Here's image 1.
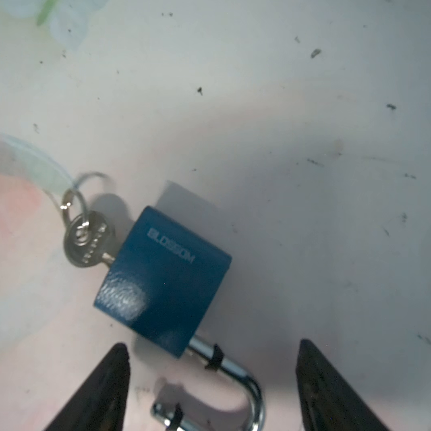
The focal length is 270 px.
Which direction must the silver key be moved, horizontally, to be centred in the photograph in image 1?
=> right
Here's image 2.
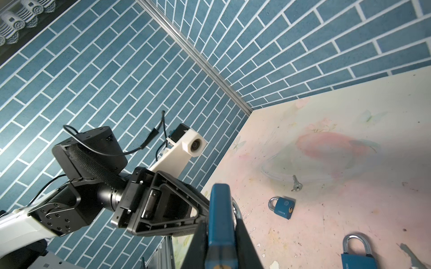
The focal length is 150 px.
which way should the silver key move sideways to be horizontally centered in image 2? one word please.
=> left
